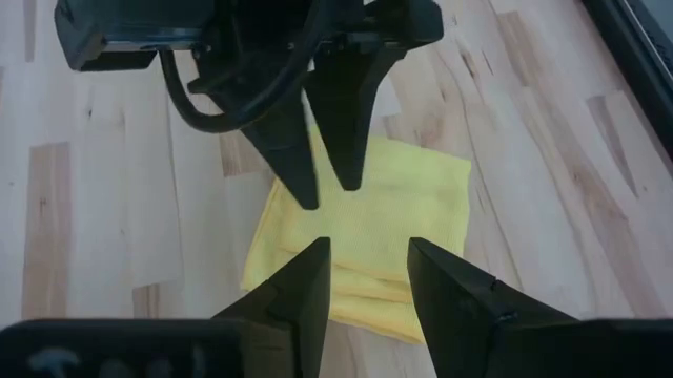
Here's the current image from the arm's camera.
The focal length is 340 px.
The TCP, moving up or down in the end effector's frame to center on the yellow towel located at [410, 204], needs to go 2.1 inches down.
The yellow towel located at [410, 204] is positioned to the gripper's right.
